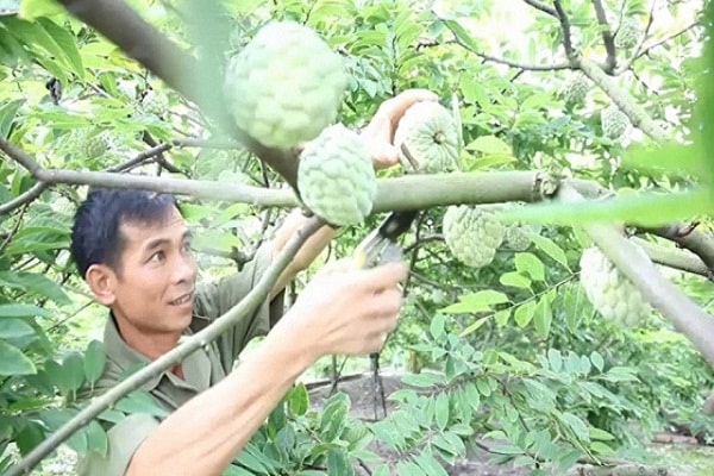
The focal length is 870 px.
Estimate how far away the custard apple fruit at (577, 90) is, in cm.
287.9
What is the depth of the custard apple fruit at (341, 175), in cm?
66.7
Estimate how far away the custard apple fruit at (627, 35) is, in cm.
263.5
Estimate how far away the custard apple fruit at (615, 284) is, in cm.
88.1
